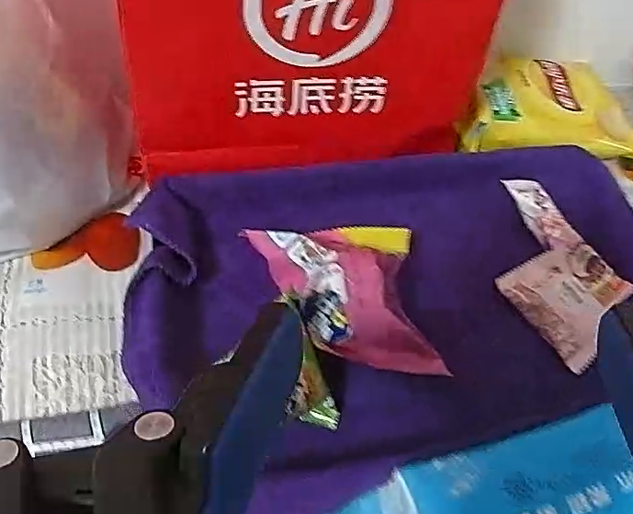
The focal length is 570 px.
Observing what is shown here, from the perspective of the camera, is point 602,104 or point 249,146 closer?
point 249,146

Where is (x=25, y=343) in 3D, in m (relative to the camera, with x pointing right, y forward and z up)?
(-0.185, 0.320, -0.059)

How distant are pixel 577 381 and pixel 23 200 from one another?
35.3 centimetres

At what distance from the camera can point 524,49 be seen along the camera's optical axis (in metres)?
0.48

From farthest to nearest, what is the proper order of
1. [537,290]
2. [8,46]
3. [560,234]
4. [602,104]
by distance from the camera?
[602,104] → [560,234] → [537,290] → [8,46]

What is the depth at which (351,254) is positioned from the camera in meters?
0.29

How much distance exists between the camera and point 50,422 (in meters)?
0.28

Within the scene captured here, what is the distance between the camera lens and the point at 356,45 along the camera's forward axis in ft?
1.03

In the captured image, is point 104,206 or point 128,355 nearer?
point 128,355

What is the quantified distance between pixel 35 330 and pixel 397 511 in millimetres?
236

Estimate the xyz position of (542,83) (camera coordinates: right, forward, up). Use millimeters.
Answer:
(191, 439, 148)

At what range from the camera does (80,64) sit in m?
0.33

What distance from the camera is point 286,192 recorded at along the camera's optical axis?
0.38 m

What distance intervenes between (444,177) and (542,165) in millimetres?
83

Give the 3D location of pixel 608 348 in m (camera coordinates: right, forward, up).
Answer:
(0.057, 0.102, -0.020)

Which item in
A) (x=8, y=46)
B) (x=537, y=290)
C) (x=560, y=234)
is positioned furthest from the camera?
(x=560, y=234)

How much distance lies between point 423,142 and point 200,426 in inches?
13.08

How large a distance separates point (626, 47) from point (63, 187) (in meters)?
0.54

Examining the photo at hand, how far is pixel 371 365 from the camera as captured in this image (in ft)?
0.95

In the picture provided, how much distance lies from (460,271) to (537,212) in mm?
77

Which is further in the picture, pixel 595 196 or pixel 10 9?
pixel 595 196

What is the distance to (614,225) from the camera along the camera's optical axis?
1.218 feet

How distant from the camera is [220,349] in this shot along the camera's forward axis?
325 millimetres
